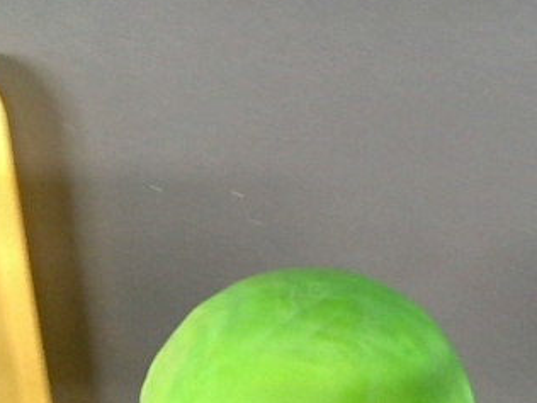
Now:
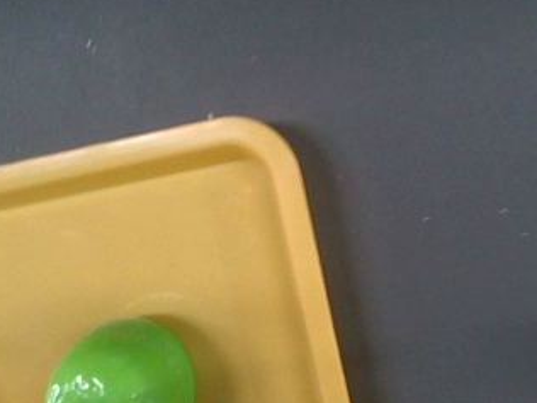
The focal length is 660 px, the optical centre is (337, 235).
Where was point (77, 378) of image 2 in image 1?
out of view
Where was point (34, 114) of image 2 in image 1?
out of view
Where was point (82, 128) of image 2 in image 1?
out of view
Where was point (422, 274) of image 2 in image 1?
[146, 246]
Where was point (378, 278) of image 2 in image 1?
[100, 241]
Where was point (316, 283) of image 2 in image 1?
[14, 239]
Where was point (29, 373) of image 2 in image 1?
out of view
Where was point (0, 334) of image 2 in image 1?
out of view
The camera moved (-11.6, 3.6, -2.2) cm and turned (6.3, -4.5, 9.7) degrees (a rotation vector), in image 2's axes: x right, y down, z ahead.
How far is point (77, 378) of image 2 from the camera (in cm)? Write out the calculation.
In image 1: out of view, so can't triangulate
Estimated depth ≈ 33.3 cm
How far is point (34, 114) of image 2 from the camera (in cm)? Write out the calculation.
In image 1: out of view, so can't triangulate
Estimated depth ≈ 38.2 cm
